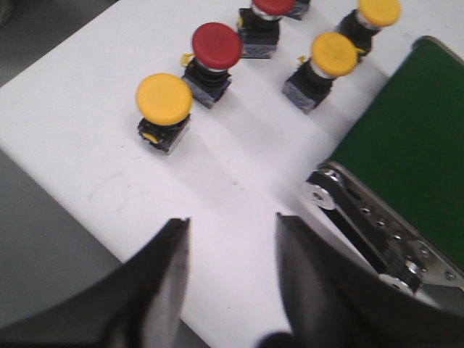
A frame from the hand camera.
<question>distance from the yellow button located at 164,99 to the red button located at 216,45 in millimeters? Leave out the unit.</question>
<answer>58</answer>
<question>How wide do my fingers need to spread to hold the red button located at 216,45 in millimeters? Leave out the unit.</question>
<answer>37</answer>
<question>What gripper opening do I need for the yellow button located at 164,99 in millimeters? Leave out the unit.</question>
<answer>37</answer>
